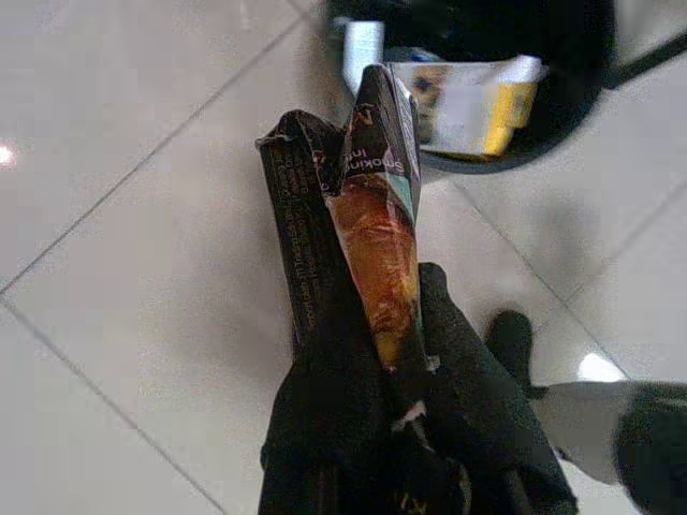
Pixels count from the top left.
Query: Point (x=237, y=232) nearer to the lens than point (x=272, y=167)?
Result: No
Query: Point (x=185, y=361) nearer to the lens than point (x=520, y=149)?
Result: No
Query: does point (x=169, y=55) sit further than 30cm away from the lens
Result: Yes
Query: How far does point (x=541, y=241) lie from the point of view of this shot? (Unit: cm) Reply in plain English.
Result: Around 63.5cm.
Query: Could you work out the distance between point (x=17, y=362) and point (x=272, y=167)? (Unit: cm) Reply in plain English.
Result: That's roughly 63.4cm.
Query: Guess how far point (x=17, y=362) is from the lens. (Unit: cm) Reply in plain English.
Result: Point (x=17, y=362) sits about 58.2cm away.
